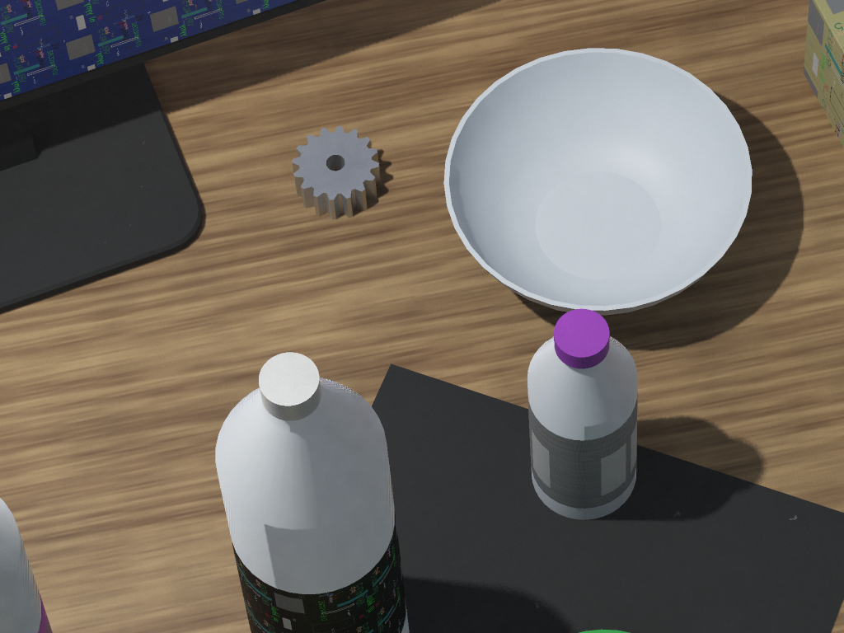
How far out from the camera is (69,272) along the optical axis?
2166 mm

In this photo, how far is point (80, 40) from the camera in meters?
2.10

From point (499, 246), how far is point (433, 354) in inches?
2.99

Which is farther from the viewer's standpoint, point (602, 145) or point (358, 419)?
point (602, 145)

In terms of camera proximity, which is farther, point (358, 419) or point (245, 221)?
point (245, 221)

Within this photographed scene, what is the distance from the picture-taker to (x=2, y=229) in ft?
7.16

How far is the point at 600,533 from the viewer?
207.4 cm

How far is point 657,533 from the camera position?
2.07 m

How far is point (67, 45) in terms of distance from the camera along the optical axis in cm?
210.2

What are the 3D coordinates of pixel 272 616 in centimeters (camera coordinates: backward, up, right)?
(-193.3, -16.0, -8.0)

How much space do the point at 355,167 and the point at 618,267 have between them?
17.0cm

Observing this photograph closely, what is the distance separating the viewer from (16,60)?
2.10 m

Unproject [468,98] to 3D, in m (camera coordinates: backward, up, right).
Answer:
(-2.225, 0.134, 0.029)

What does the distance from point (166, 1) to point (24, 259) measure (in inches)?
7.39

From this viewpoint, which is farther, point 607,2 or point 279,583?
point 607,2

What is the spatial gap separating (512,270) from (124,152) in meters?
0.26

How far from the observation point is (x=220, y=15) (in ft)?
7.00
